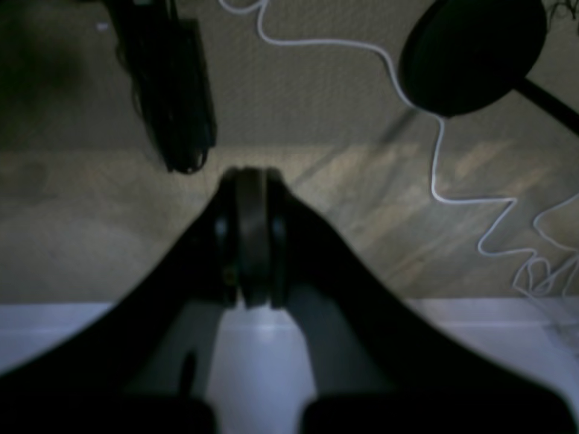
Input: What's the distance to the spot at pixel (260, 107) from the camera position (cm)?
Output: 58.5 centimeters
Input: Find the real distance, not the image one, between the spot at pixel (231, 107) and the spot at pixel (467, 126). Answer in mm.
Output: 446 millimeters
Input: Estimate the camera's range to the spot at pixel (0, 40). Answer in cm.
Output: 46.7 centimeters
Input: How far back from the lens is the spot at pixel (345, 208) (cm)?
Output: 77.9 centimeters
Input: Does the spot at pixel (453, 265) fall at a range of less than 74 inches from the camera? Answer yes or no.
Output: yes
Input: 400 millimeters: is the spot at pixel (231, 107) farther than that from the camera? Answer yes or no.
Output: yes
